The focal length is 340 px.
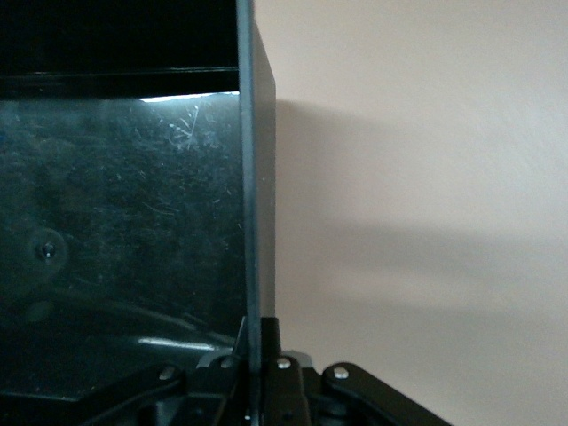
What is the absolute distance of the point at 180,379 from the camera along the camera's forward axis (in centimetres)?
11.0

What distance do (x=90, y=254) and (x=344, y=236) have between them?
178 millimetres

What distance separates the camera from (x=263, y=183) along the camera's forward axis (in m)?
0.121

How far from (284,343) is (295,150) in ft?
0.479

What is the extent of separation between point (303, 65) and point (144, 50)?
0.350 ft

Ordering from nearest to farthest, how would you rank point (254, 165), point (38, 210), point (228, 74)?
point (254, 165)
point (228, 74)
point (38, 210)

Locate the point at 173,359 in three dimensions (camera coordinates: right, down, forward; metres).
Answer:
(-0.077, 0.099, 0.233)

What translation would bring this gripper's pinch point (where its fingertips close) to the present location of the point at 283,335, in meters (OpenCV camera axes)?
(0.009, 0.033, 0.099)

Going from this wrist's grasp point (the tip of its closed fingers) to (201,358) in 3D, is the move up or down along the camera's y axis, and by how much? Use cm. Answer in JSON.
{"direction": "down", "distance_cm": 3.7}

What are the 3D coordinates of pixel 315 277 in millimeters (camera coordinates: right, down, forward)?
(22, 47, 256)

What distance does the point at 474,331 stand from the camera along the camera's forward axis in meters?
0.257

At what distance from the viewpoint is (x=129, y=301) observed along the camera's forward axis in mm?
235

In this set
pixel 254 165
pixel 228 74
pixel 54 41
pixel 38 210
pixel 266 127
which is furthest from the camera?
pixel 38 210

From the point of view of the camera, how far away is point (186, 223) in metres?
0.222

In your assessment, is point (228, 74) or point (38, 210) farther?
point (38, 210)

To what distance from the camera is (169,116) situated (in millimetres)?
210

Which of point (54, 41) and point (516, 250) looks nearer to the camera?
point (54, 41)

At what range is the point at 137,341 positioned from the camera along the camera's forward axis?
0.781 feet

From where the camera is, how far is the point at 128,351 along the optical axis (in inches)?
9.31

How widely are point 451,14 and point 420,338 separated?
0.758 ft

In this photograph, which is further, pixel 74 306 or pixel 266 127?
pixel 74 306

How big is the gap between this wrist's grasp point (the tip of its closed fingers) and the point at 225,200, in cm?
9.1

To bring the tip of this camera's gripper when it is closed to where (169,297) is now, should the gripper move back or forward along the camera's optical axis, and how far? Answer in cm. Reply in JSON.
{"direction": "forward", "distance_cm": 6.8}

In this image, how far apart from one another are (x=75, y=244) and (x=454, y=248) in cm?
26.7

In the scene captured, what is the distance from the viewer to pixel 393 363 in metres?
0.263

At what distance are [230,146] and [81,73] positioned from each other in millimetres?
102

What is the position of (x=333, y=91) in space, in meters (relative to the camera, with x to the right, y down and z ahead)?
(0.033, -0.085, 0.238)
